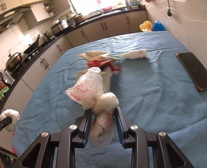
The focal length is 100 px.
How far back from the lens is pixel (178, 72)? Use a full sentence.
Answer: The z-distance from the camera to pixel (178, 72) is 20.3 cm.
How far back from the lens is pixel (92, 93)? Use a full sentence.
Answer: The z-distance from the camera to pixel (92, 93) is 10.6 cm.
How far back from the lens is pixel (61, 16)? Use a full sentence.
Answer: The z-distance from the camera to pixel (61, 16) is 160.2 cm.
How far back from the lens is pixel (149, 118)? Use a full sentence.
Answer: The z-distance from the camera to pixel (149, 118) is 16.1 cm.
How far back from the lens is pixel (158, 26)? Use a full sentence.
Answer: The z-distance from the camera to pixel (158, 26) is 62.1 cm.
